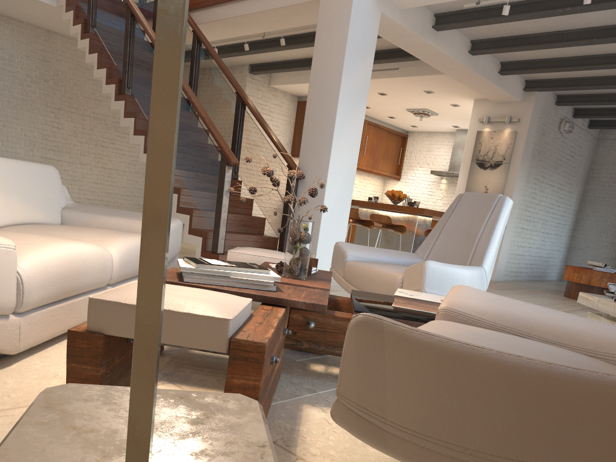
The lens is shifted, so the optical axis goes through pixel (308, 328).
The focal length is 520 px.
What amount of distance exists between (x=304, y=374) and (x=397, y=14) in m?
4.80

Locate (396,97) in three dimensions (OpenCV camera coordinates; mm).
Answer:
(1549, -4071, 9218)

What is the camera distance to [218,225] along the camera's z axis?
5.06 metres

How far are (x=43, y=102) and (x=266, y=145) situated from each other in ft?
16.3

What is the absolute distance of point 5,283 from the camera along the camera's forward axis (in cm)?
178

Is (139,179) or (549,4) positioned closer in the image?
(549,4)

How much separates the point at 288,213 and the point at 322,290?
3554 millimetres

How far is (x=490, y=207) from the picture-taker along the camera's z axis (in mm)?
3543

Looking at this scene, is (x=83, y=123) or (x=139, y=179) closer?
(x=83, y=123)

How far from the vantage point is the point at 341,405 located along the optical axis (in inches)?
43.1

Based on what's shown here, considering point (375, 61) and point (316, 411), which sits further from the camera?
point (375, 61)

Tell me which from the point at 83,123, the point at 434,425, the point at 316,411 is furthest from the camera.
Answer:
the point at 83,123

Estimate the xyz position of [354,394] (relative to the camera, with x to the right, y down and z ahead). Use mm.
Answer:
(94, 134, 1076)

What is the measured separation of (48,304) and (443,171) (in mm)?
10701

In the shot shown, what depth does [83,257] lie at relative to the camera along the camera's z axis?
90.4 inches

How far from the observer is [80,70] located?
883 cm

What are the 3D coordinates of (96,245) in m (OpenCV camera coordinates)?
(-1.00, -0.40, 2.49)

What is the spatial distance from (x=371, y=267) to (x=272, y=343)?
1.88 meters

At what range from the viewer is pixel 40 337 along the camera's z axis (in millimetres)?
2093

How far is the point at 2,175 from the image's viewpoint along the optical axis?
2829 mm

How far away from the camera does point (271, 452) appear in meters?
0.46

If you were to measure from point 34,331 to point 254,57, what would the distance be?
324 inches

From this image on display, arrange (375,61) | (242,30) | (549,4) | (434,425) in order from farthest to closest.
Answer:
(375,61) > (242,30) > (549,4) > (434,425)
